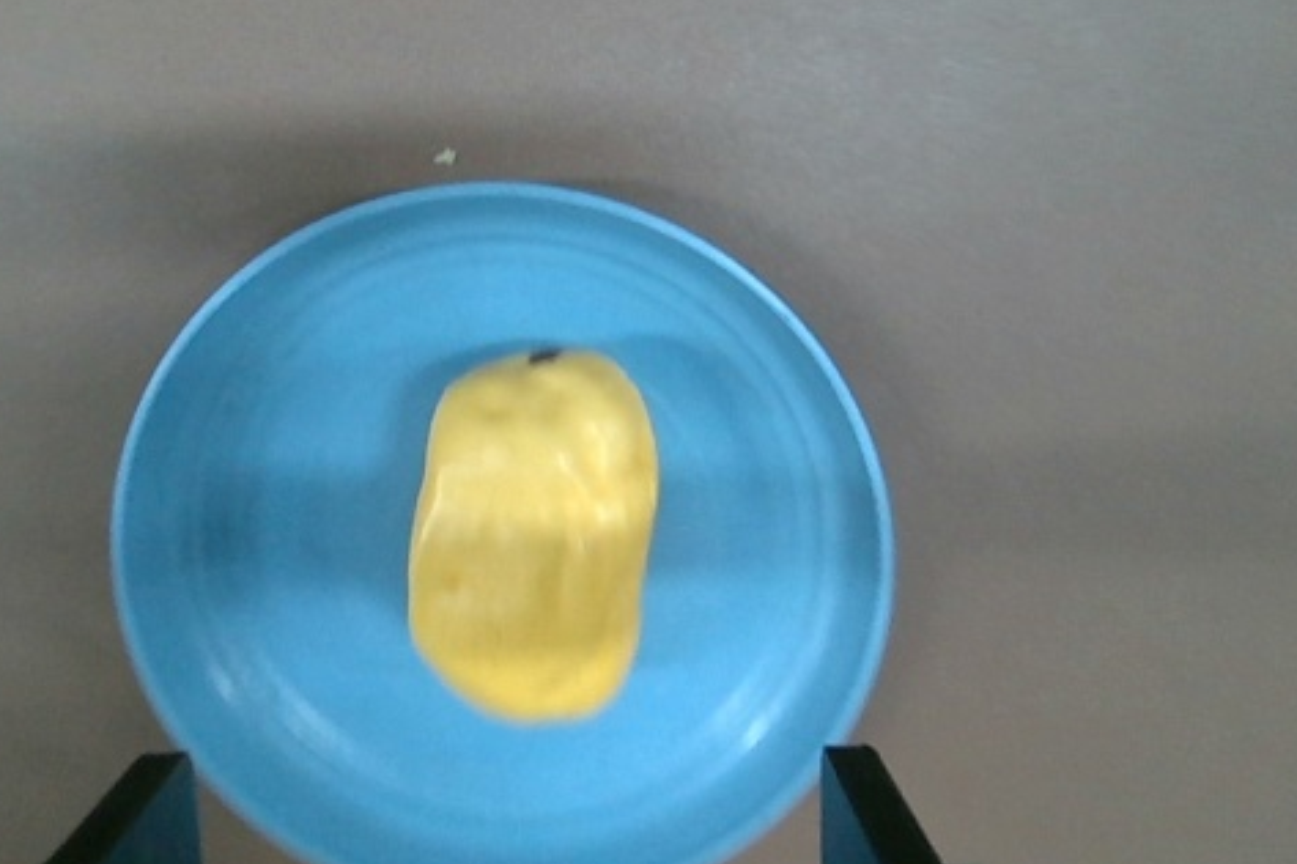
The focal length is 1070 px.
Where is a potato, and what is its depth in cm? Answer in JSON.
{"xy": [533, 536], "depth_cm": 23.7}
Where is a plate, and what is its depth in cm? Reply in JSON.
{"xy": [245, 626], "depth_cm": 28.8}
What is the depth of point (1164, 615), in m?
0.288
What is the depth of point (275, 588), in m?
0.288
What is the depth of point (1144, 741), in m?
0.297
